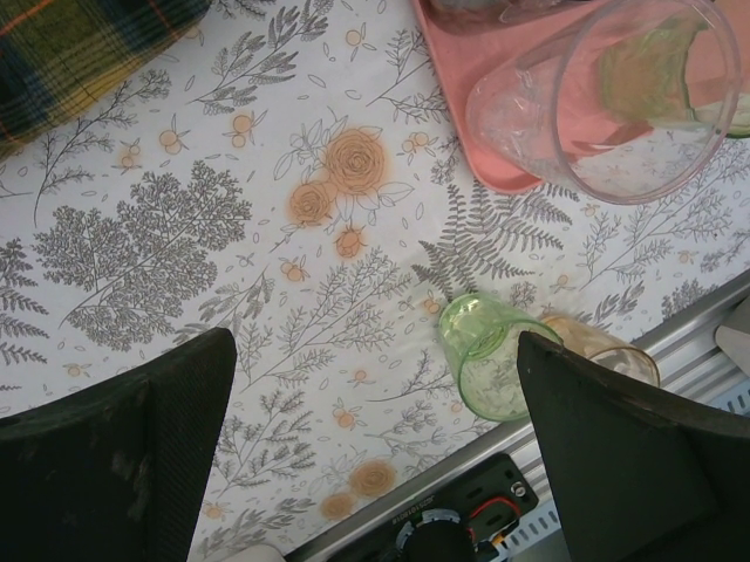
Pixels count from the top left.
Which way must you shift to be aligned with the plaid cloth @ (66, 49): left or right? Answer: Left.
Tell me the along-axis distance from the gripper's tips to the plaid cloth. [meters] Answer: 0.169 m.
